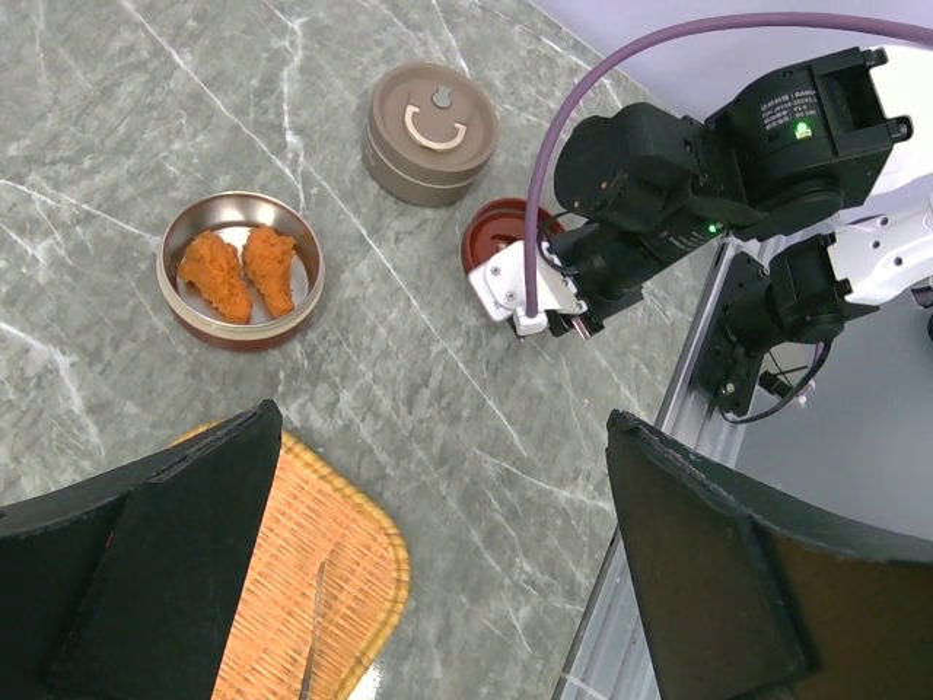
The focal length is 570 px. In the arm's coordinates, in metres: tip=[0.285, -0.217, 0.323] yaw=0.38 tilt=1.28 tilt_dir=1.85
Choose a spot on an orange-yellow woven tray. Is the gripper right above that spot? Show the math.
Orange-yellow woven tray: at (318, 518)
Spot straight below the gripper: (324, 523)
Gap right in the image ≈ -0.005 m
Gap up in the image ≈ 0.003 m
Image right, in the arm's axes = (cos(yaw), sin(yaw)) = (cos(0.38), sin(0.38)) = (0.929, 0.371)
Image up, in the arm's axes = (-sin(yaw), cos(yaw)) = (-0.371, 0.929)
Move = gap right × image right + gap up × image up = -0.005 × (0.929, 0.371) + 0.003 × (-0.371, 0.929) = (-0.006, 0.001) m
Target = tip + move = (0.285, -0.217) + (-0.006, 0.001) = (0.279, -0.216) m
Length of the move = √((-0.006)² + 0.001²) = 0.006 m
Lined up (within 0.02 m)? 0.006 < 0.02, so yes
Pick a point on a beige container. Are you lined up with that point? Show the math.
Beige container: at (432, 131)
Spot straight below the gripper: (324, 523)
Gap right in the image ≈ 0.052 m
Gap up in the image ≈ 0.325 m
Image right, in the arm's axes = (cos(yaw), sin(yaw)) = (cos(0.38), sin(0.38)) = (0.929, 0.371)
Image up, in the arm's axes = (-sin(yaw), cos(yaw)) = (-0.371, 0.929)
Move = gap right × image right + gap up × image up = 0.052 × (0.929, 0.371) + 0.325 × (-0.371, 0.929) = (-0.072, 0.321) m
Target = tip + move = (0.285, -0.217) + (-0.072, 0.321) = (0.213, 0.104) m
Length of the move = √((-0.072)² + 0.321²) = 0.329 m
Lined up (within 0.02 m)? 0.329 ≥ 0.02, so no
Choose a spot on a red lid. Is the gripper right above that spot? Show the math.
Red lid: at (497, 225)
Spot straight below the gripper: (324, 523)
Gap right in the image ≈ 0.134 m
Gap up in the image ≈ 0.282 m
Image right, in the arm's axes = (cos(yaw), sin(yaw)) = (cos(0.38), sin(0.38)) = (0.929, 0.371)
Image up, in the arm's axes = (-sin(yaw), cos(yaw)) = (-0.371, 0.929)
Move = gap right × image right + gap up × image up = 0.134 × (0.929, 0.371) + 0.282 × (-0.371, 0.929) = (0.020, 0.312) m
Target = tip + move = (0.285, -0.217) + (0.020, 0.312) = (0.305, 0.095) m
Length of the move = √(0.020² + 0.312²) = 0.313 m
Lined up (within 0.02 m)? 0.313 ≥ 0.02, so no
